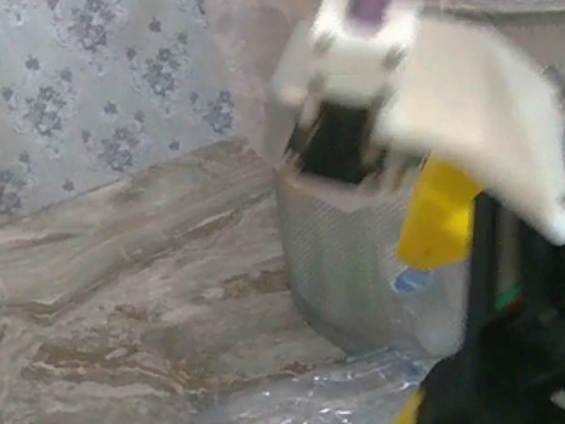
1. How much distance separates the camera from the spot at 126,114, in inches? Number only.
25.1
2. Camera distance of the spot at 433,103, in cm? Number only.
15.4
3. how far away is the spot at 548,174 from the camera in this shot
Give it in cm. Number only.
15.9
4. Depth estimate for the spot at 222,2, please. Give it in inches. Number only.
12.5
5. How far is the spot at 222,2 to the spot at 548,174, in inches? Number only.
8.0
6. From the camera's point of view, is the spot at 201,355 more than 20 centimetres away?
Yes
